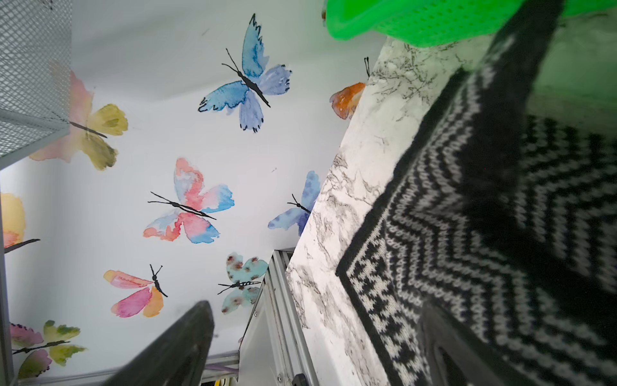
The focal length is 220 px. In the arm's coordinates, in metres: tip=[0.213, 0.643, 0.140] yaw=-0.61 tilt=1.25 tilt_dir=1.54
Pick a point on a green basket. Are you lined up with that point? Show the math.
Green basket: pixel (427, 23)
Going straight down, the gripper lands at: (461, 312)
Gap right in the image ≈ 0.056 m (as if seen from straight overhead; perspective puts the point's pixel left of the landing spot)
Gap up in the image ≈ 0.190 m
Image right, in the arm's axes = (cos(yaw), sin(yaw)) = (cos(-0.61), sin(-0.61)) = (0.820, -0.573)
Image up, in the arm's axes = (-sin(yaw), cos(yaw)) = (0.573, 0.820)
Move = gap right × image right + gap up × image up = 0.056 × (0.820, -0.573) + 0.190 × (0.573, 0.820) = (0.155, 0.124) m
New position = tip + move = (0.213, 0.643) + (0.155, 0.124) = (0.368, 0.767) m
Distance to move = √(0.155² + 0.124²) = 0.198 m
Lined up (within 0.02 m)? 0.198 ≥ 0.02, so no
